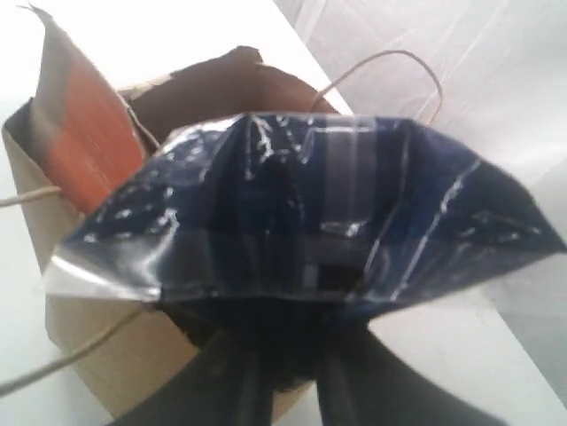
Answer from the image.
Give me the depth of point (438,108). About 71.9 cm
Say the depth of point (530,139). About 62.6 cm
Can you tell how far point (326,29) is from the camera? About 89.8 cm
